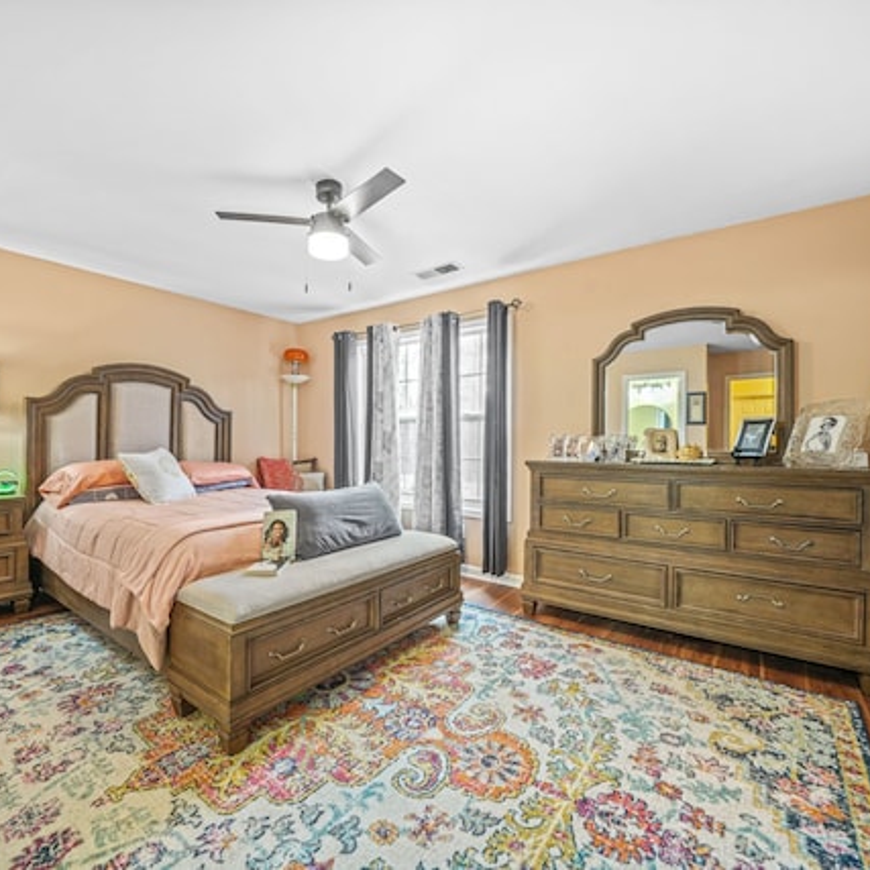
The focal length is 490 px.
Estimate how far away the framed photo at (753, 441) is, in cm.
280.8
